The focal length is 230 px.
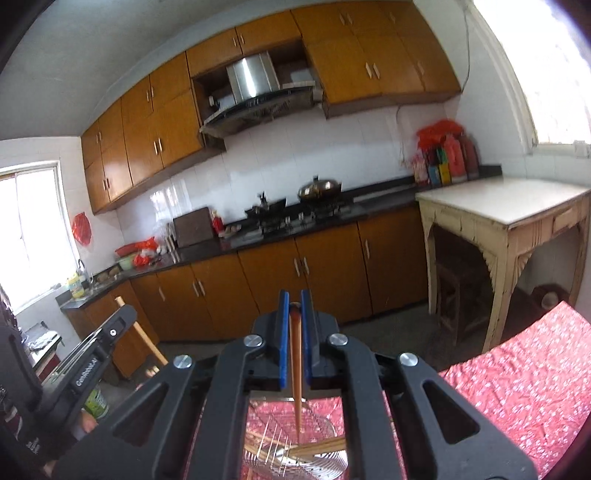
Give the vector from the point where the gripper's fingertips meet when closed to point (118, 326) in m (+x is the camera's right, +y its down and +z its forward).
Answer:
(-0.149, 0.036, 0.010)

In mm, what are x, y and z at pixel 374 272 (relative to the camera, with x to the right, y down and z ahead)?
(499, 196, 1349)

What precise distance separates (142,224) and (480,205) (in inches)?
109.22

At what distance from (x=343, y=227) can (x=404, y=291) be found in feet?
2.026

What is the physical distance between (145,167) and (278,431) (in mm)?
1960

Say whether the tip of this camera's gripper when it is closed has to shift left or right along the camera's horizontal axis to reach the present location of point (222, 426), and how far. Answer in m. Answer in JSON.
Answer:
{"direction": "left", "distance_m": 0.019}

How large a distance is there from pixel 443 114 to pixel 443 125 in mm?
260

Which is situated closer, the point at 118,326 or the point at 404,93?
the point at 118,326

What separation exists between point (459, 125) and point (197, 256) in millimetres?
2283

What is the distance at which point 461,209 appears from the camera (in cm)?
68.1

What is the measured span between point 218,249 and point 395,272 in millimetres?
1163

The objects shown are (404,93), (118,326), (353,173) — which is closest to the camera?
(118,326)

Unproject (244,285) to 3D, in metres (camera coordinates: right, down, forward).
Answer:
(-0.328, 0.290, 1.456)

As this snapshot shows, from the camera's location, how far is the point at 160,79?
1.293 meters

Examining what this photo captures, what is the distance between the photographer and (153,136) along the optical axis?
1.440 metres

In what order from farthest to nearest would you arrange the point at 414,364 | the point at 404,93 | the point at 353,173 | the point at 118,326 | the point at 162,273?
the point at 353,173 → the point at 162,273 → the point at 404,93 → the point at 118,326 → the point at 414,364

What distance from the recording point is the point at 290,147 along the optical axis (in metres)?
1.731

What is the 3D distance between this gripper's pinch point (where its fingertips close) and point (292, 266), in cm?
126.2

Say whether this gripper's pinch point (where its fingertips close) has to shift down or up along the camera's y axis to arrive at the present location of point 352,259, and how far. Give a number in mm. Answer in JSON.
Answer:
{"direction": "down", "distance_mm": 75}

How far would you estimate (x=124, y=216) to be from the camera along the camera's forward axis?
2106 millimetres

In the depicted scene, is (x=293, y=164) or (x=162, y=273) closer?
(x=162, y=273)

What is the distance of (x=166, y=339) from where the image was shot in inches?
68.29

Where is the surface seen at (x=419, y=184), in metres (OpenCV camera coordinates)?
(1.013, -0.463, 1.602)

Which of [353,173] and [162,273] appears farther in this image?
[353,173]

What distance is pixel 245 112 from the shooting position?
1322 mm

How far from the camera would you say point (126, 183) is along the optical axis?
1.580 m

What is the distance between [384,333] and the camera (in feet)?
4.213
